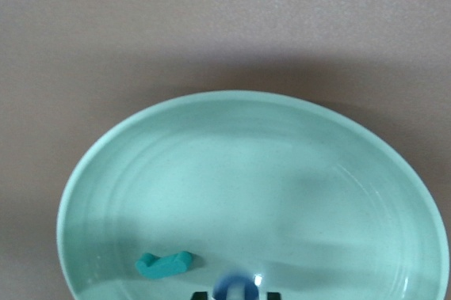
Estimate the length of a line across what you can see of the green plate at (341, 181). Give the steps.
True size ≈ 18.4 cm
Edge pixels: (59, 255), (438, 212)
Size in pixels = √((438 − 59)² + (255 − 212)²) = 381 px
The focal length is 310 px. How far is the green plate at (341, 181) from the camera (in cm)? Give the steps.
Distance from the camera = focal length × true size / size in pixels = 310 × 18.4 / 381 = 15.0 cm
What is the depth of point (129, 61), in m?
0.140
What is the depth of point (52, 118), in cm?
15.5
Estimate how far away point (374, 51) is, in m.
0.129
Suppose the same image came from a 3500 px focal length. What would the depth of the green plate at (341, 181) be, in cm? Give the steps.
Distance from the camera = focal length × true size / size in pixels = 3500 × 18.4 / 381 = 169.0 cm
